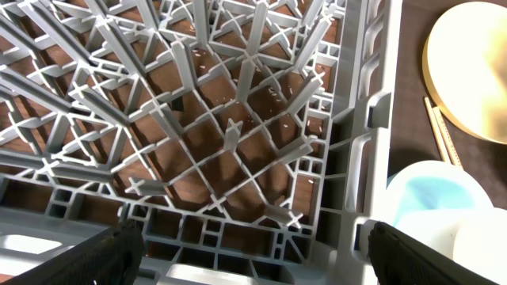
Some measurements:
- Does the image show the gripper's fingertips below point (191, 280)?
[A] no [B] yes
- A
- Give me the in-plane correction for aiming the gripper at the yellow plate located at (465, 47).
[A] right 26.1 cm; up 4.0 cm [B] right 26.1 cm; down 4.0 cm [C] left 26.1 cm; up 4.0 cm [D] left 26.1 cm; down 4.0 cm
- A
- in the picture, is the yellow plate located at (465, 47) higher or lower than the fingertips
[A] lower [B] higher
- B
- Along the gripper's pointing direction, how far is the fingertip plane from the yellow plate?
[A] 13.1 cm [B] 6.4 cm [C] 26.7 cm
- C
